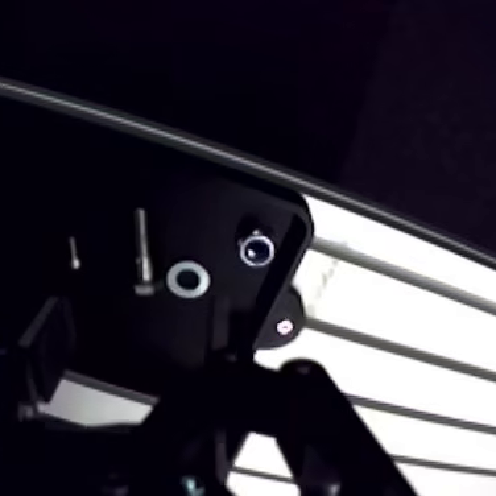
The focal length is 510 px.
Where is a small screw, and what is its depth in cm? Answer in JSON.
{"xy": [74, 253], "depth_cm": 27.0}
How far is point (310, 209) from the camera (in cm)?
26.6
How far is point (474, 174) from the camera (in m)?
1.209
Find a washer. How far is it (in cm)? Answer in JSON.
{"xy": [187, 279], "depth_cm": 28.1}
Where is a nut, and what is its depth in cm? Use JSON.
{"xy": [253, 248], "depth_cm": 26.4}
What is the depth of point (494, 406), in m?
0.340
